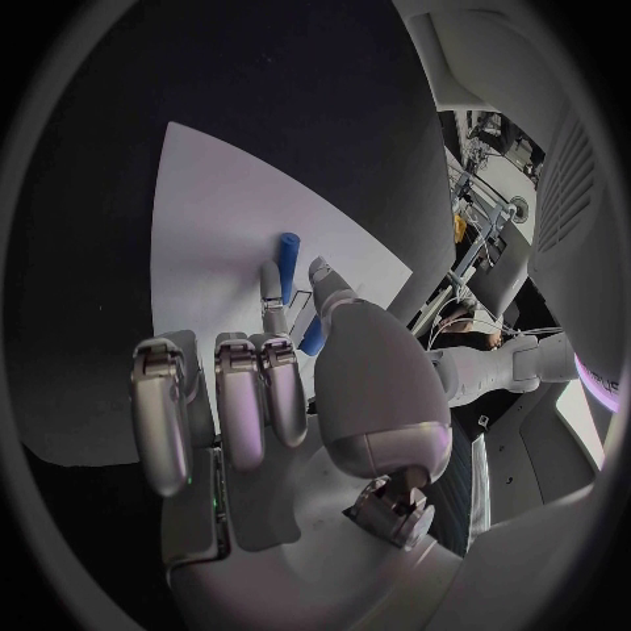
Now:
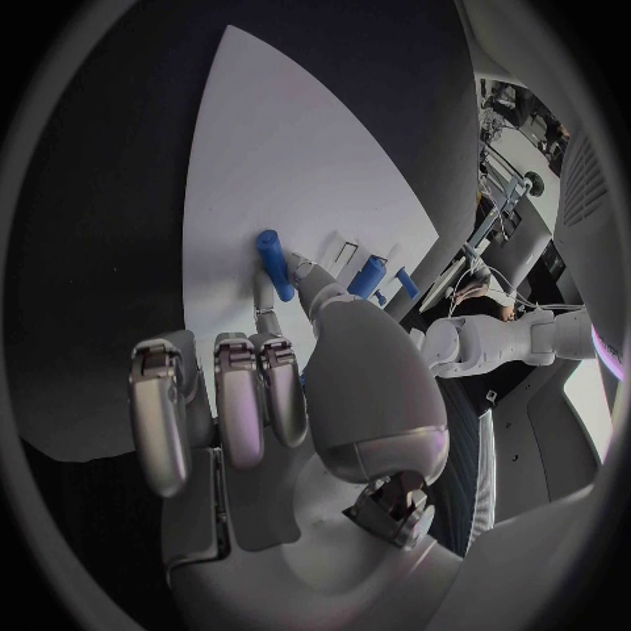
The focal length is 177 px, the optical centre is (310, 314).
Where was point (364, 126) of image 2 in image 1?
[307, 187]
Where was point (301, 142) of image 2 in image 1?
[244, 213]
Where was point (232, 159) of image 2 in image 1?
[185, 234]
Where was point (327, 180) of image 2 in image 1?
[274, 240]
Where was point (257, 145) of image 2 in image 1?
[205, 221]
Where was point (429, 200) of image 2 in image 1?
[394, 241]
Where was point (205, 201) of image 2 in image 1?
[168, 267]
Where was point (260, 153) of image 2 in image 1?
[209, 226]
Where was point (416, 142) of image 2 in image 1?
[370, 190]
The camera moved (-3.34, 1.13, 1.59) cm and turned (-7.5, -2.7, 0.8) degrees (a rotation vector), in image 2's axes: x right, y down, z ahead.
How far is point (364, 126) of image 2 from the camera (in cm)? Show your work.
Same point in image 1: (307, 187)
Lens distortion: too large to triangulate
Estimated depth: about 8.7 cm
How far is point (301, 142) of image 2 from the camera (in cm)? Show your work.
Same point in image 1: (244, 213)
Lens distortion: too large to triangulate
Estimated depth: about 7.9 cm
